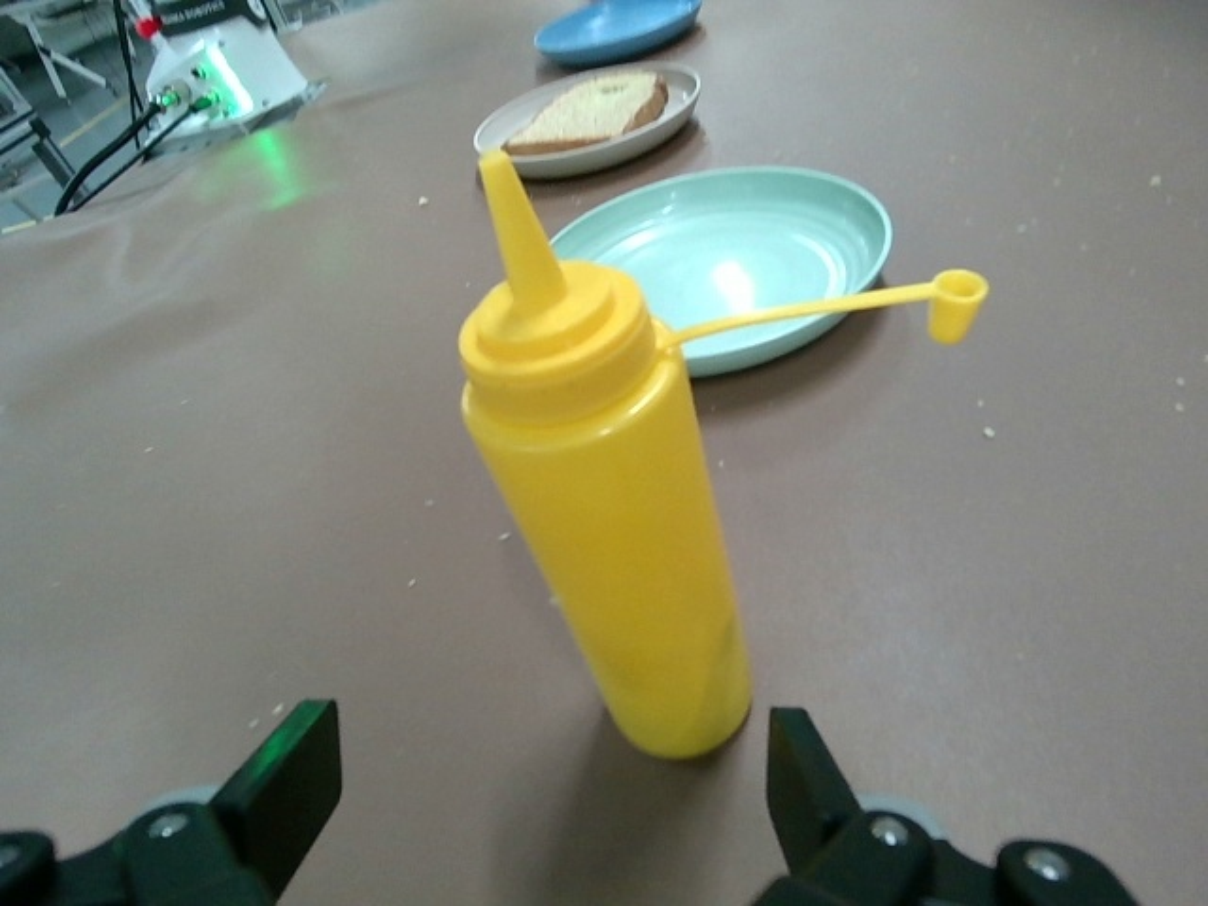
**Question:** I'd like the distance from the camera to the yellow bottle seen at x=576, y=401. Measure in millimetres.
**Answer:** Estimated at 134 millimetres.

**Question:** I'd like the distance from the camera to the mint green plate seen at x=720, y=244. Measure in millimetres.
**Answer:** Estimated at 438 millimetres.

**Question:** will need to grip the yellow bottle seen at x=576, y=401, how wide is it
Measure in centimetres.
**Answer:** I'd say 4.3 centimetres.

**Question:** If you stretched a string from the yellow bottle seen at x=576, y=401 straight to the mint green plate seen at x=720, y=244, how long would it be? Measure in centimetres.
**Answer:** roughly 33.4 centimetres

